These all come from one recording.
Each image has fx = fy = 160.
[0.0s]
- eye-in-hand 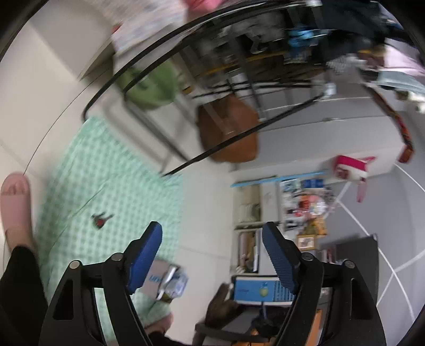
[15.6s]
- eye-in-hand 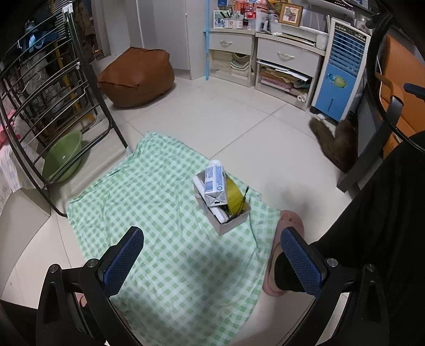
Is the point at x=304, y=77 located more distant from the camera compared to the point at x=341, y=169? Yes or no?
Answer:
yes
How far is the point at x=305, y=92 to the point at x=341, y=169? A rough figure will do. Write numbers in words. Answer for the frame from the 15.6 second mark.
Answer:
two feet
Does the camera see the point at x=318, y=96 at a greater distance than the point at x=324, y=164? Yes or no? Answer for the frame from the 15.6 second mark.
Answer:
yes
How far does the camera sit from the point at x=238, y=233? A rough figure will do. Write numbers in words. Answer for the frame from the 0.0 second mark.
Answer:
five feet
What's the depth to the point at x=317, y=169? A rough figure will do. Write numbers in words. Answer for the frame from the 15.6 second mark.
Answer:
two feet
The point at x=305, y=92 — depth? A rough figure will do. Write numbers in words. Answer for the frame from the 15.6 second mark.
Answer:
three feet
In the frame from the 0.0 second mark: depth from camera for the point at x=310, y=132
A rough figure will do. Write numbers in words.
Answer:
four feet
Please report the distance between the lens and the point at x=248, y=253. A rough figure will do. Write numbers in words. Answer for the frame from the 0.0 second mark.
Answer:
four feet
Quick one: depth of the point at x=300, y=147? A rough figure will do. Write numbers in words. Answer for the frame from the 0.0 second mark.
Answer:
four feet
